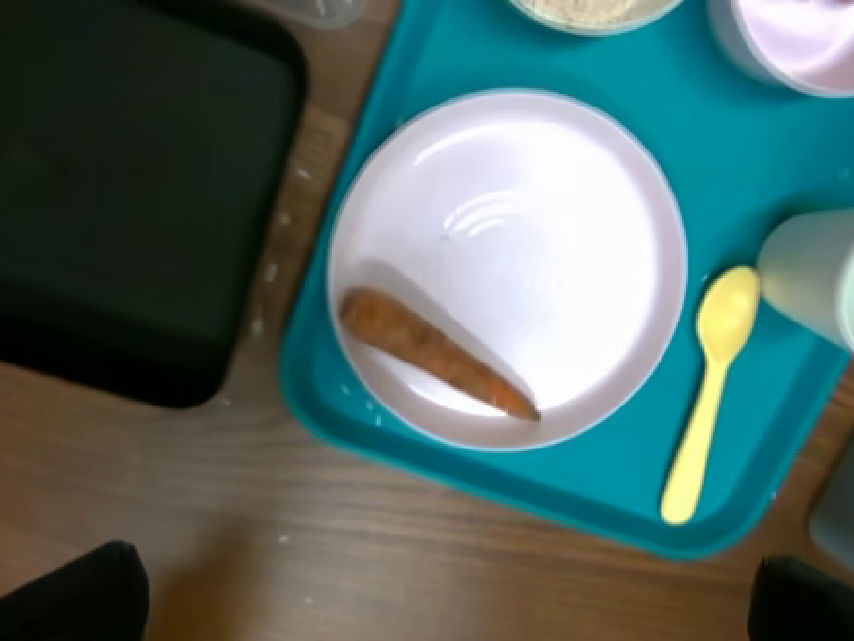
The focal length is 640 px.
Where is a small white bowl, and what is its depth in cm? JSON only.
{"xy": [829, 47], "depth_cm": 32.7}
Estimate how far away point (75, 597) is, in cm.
7.8
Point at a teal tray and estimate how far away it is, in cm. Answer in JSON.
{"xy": [768, 153], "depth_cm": 34.4}
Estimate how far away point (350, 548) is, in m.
0.39
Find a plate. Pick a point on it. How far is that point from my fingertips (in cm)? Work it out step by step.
Where the fingertips would meet: pixel (444, 578), depth ≈ 9.5 cm
Plate: pixel (512, 225), depth ≈ 33.7 cm
Forward = object depth - fingertip depth = 33.7 - 9.5 = 24.2 cm
Right of the fingertips ≈ 3.4 cm
Down from the fingertips ≈ -10.2 cm
Distance = √(forward² + right² + down²) = √(24.2² + 3.4² + (-10.2)²) = 26.5 cm
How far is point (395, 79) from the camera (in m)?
0.31
